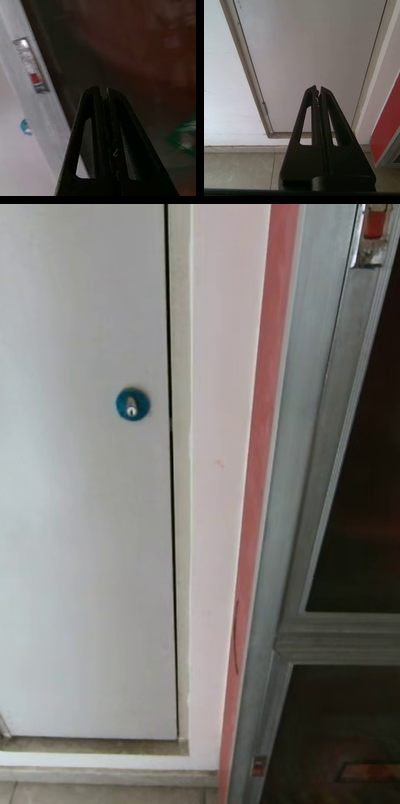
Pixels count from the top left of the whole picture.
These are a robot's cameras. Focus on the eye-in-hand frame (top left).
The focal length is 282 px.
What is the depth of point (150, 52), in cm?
36.5
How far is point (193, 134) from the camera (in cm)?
37.9
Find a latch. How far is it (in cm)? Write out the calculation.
Pixel: (31, 65)
Edges: (18, 38), (44, 93)
Span in pixels = √((44 − 18)² + (93 − 38)²) = 61 px
True span ≈ 8.6 cm
Distance = focal length × true span / span in pixels = 282 × 8.6 / 61 = 39.8 cm
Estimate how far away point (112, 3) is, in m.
0.357
